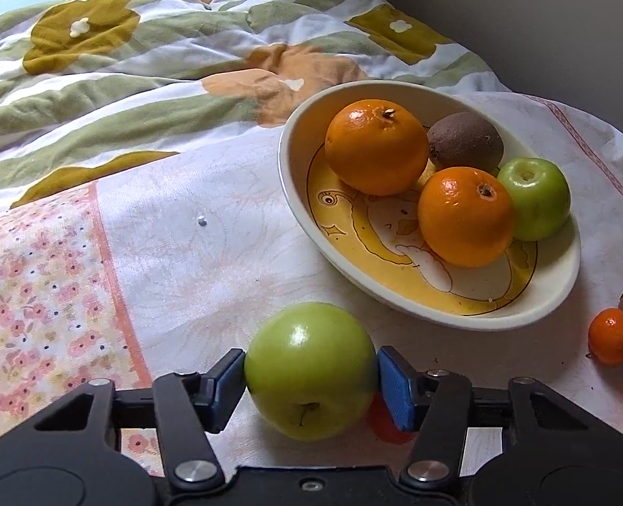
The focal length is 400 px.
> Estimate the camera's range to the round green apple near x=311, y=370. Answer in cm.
12.2
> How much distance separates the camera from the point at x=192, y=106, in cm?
52.2
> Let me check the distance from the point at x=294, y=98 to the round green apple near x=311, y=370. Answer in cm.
53.5
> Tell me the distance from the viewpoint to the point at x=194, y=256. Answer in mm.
205
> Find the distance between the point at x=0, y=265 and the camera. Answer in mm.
180
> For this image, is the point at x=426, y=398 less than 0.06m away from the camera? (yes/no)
no
